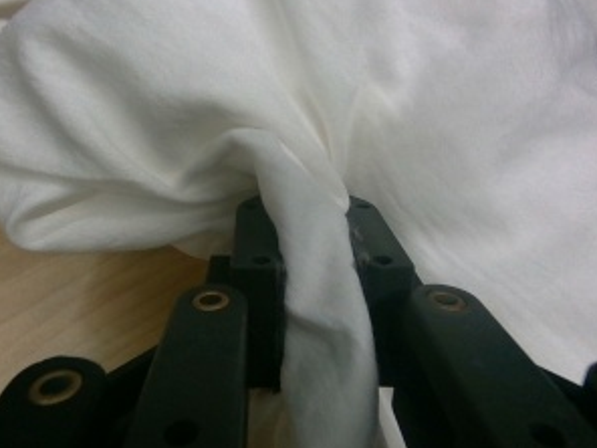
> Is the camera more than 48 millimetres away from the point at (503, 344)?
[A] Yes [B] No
[A]
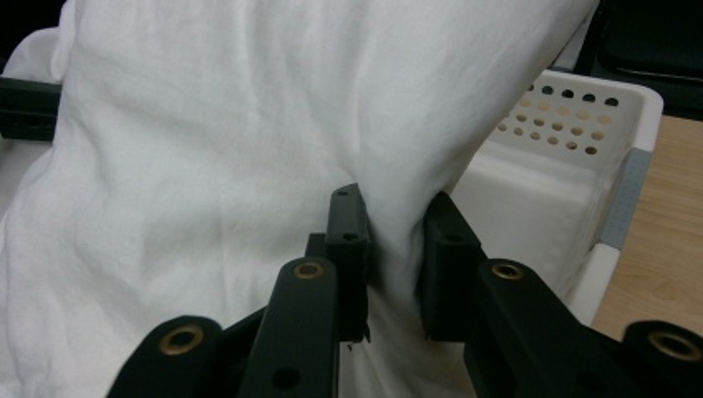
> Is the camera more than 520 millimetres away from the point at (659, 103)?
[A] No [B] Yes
[A]
